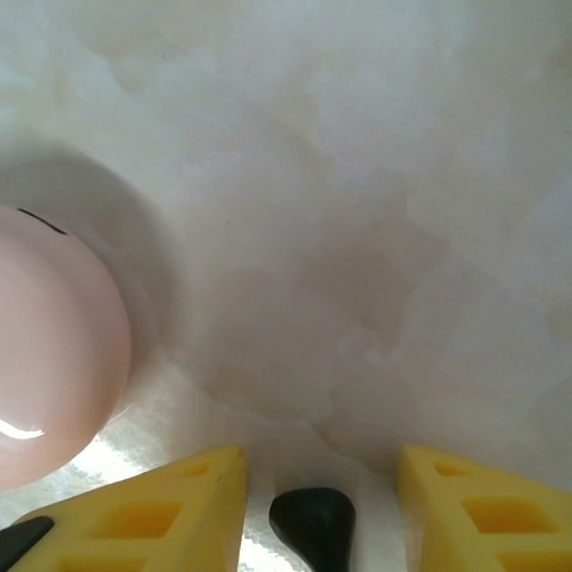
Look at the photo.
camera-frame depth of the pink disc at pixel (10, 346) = 72 millimetres
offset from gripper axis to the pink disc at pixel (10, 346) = Left: 48 millimetres / up: 33 millimetres
